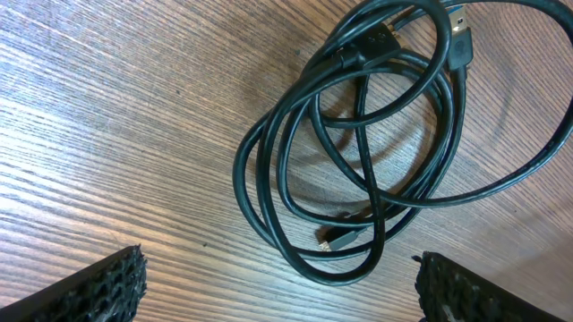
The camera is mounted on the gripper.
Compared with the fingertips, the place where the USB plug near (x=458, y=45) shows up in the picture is higher.
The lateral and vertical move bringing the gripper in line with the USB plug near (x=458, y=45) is 9.2 cm to the right and 6.1 cm up.
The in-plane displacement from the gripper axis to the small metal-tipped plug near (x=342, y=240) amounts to 3.9 cm to the right and 6.4 cm down.
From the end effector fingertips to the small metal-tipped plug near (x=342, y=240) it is 11.3 cm.
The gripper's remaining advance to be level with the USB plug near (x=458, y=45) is 9.4 cm.
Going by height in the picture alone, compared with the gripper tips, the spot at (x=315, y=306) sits lower.
